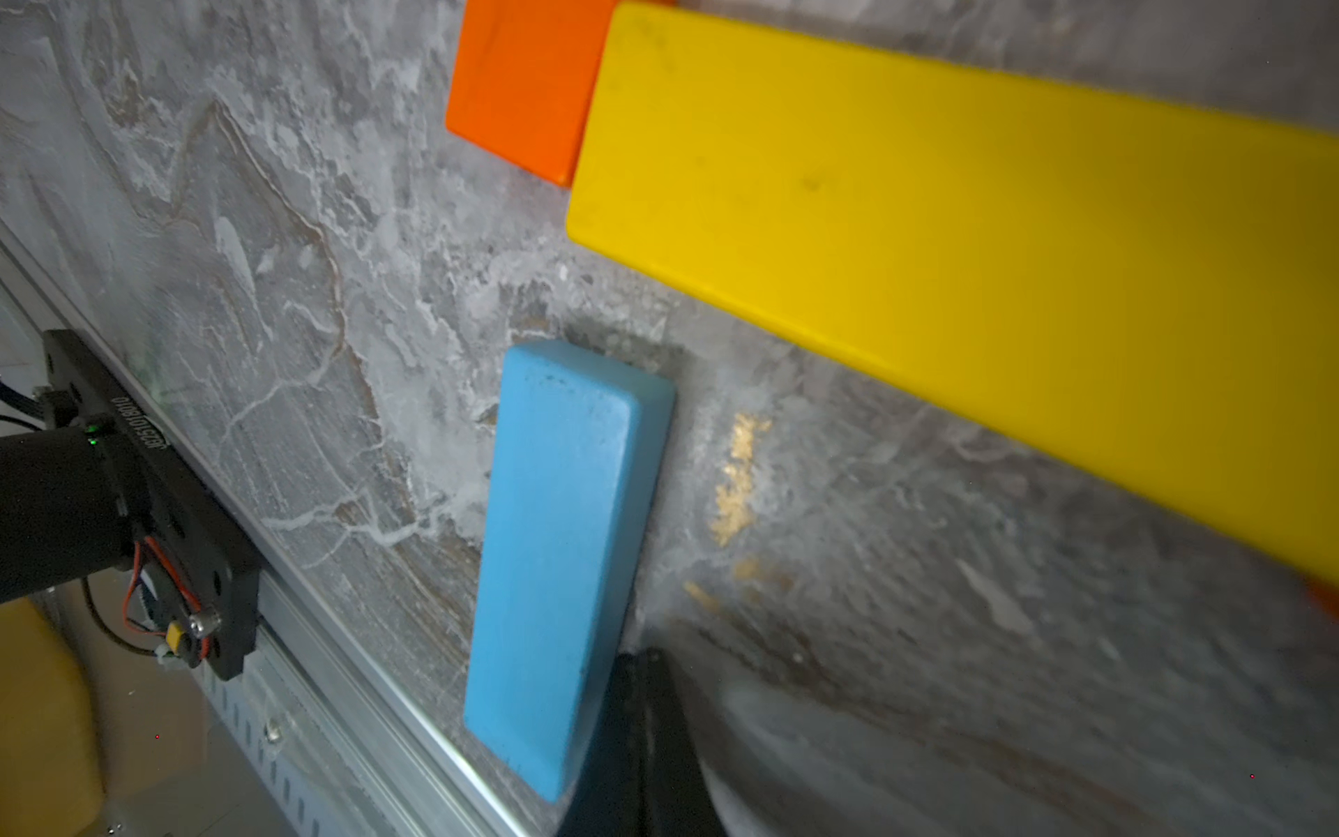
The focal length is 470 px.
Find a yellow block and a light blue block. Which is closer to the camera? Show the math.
Yellow block: pixel (1062, 254), depth ≈ 4.4 cm
Light blue block: pixel (583, 411), depth ≈ 7.5 cm
Depths: 4.4 < 7.5
Closer: yellow block
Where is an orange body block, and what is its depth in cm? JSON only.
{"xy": [532, 44], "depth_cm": 6.9}
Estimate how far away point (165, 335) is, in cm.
18.7
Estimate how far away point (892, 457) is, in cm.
6.8
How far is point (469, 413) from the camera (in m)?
0.109
